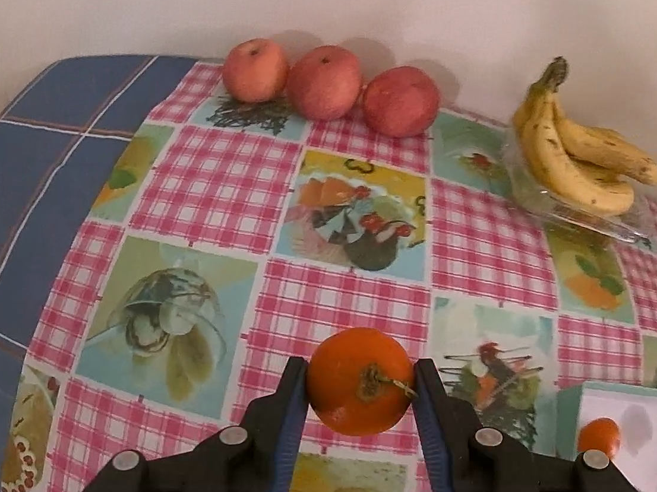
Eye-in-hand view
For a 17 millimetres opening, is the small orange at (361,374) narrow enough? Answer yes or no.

No.

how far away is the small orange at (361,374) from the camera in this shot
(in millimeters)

~102 millimetres.

